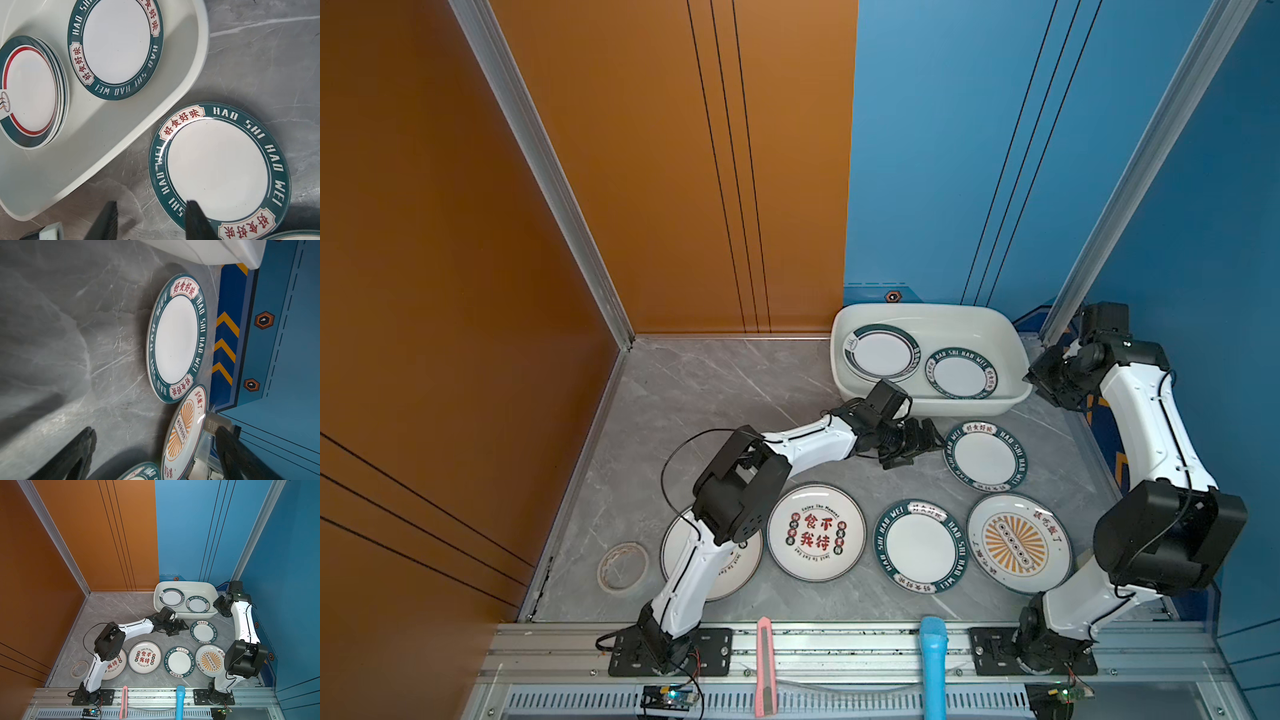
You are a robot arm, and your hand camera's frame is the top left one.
Is the single green-rimmed plate at pixel column 116, row 37 on the gripper's right or left side?

Left

How far must the jaws travel forward to reach the level of the single green-rimmed plate at pixel column 116, row 37? In cm, please.

27.2cm

